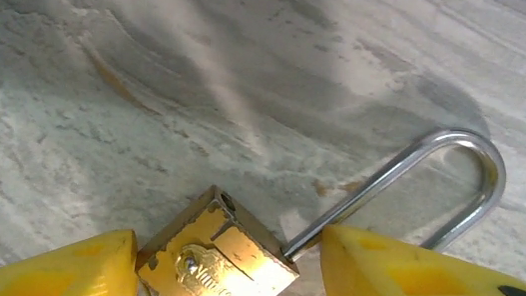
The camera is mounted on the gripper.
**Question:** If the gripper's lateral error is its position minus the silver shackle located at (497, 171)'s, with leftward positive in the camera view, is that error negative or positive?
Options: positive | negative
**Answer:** positive

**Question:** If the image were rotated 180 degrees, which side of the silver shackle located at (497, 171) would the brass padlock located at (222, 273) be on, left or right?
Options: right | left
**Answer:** right

